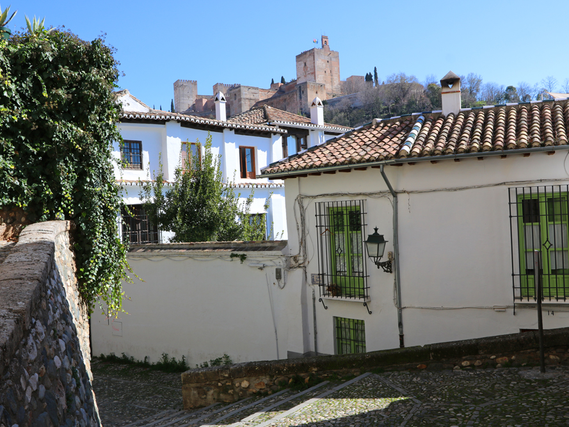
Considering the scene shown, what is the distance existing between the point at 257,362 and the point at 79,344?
2841 mm

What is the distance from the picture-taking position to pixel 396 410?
5187mm

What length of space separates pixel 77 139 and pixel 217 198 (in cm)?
681

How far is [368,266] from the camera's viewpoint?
29.1 feet

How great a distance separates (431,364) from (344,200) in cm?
355

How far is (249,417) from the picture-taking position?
19.1 feet

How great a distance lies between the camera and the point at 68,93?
705 centimetres

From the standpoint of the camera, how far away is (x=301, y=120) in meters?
23.8

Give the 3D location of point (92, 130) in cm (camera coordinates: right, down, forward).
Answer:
(-282, -122, 728)

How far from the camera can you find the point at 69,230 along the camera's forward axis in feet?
23.1

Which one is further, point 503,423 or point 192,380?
point 192,380

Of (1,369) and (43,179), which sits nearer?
(1,369)

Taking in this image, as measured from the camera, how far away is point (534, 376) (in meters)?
5.69

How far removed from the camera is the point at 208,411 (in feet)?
23.3

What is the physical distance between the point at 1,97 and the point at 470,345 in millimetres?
6843

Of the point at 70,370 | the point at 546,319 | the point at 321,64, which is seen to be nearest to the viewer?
the point at 70,370

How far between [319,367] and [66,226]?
4.00 m

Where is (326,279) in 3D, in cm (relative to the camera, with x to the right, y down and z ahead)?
(80, 124, 931)

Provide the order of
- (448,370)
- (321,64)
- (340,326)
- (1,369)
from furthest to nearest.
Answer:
(321,64)
(340,326)
(448,370)
(1,369)

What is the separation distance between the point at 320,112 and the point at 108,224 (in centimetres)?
1811

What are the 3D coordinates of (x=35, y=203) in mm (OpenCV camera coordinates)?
(-3446, -133, 6857)

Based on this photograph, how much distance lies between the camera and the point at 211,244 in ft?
35.9

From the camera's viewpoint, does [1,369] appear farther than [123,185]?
No
